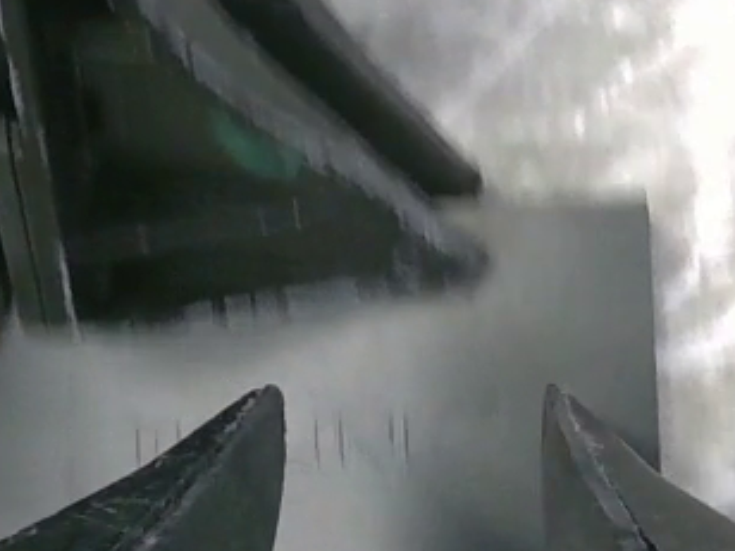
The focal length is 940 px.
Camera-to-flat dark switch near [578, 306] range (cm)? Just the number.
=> 19.5
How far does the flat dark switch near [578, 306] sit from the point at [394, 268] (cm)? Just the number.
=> 4.0
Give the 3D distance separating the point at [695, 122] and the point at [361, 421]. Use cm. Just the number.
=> 10.5
